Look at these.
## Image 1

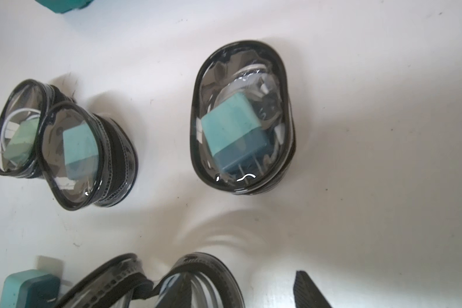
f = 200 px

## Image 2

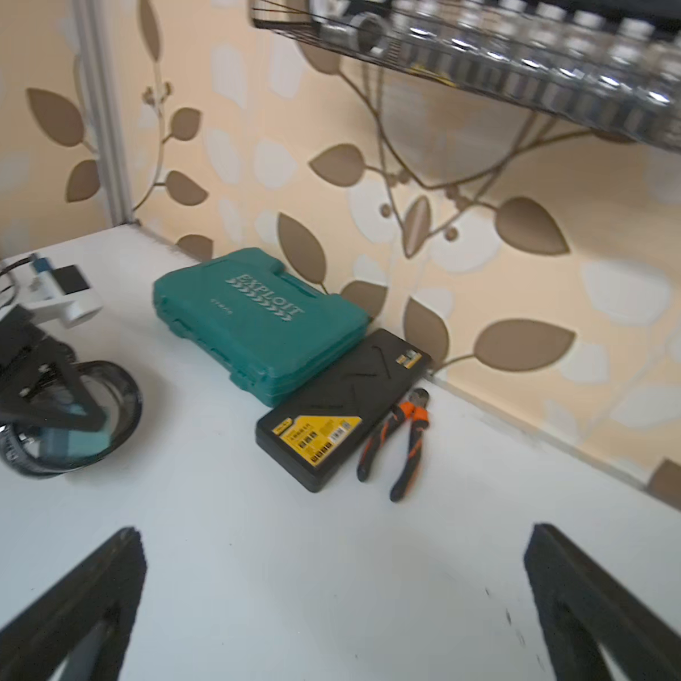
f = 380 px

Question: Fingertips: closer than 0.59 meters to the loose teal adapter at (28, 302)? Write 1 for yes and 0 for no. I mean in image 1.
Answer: 1

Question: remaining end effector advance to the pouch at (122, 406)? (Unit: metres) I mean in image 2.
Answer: 0.227 meters

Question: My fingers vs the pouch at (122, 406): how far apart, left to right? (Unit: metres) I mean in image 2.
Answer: left 0.195 meters

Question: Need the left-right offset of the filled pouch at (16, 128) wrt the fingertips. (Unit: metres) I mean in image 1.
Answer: left 0.252 meters

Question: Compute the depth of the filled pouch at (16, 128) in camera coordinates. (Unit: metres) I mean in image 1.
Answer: 0.222 meters

